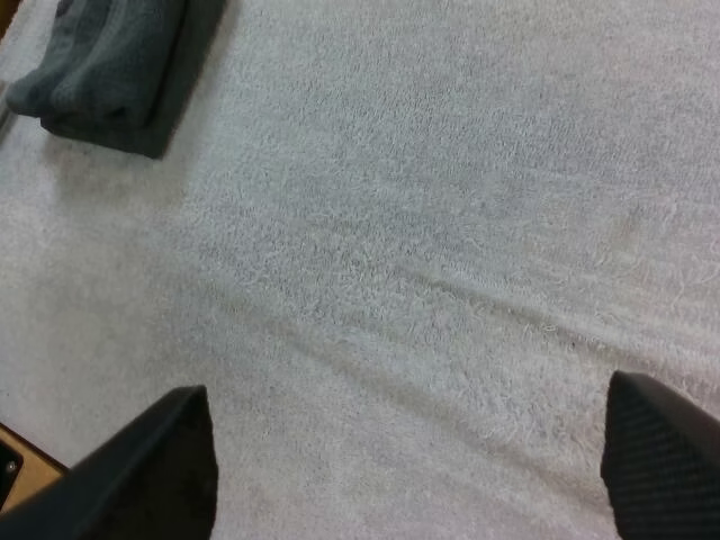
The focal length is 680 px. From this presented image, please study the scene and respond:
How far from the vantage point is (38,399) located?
518 mm

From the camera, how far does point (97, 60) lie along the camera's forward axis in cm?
55.5

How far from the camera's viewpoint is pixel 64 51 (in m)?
0.578

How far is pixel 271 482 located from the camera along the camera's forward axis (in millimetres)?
422

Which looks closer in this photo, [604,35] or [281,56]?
[604,35]

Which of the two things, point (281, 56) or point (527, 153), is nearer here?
point (527, 153)

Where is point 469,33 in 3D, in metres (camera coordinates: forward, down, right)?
(0.462, -0.166, 0.068)

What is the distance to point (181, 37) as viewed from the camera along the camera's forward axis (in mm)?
563

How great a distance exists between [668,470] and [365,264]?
1.162ft

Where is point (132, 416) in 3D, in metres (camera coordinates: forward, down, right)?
(0.480, 0.095, -0.164)

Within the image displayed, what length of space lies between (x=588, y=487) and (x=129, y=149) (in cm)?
41.1

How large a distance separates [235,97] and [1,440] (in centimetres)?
31.2

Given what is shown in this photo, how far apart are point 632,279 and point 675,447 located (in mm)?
302

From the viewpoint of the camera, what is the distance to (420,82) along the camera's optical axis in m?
0.466

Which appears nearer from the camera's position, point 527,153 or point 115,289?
point 527,153

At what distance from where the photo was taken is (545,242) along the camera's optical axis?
1.305 feet

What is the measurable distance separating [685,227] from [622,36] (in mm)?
129

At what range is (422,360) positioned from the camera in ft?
1.332

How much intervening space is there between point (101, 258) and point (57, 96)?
13.7 cm

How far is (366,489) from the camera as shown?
397mm

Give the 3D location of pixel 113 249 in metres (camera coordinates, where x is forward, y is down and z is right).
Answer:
(0.534, -0.024, -0.198)
